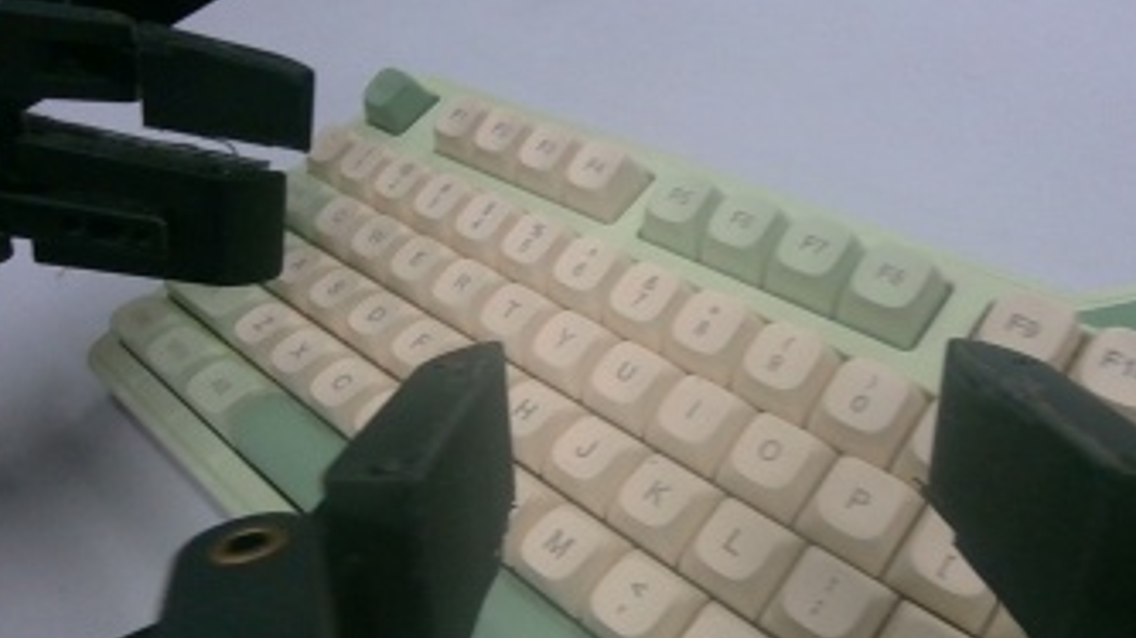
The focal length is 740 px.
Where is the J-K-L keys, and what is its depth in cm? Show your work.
Location: (724, 503)
Edge pixels: (700, 529), (780, 581)
Size in pixels = sqrt((780 - 700)^2 + (581 - 529)^2) = 95 px
Real size ≈ 1.7 cm
Distance = focal length * real size / size in pixels = 740 * 1.7 / 95 = 13.2 cm
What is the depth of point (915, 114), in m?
0.242
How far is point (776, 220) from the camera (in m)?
0.170
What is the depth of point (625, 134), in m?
0.266
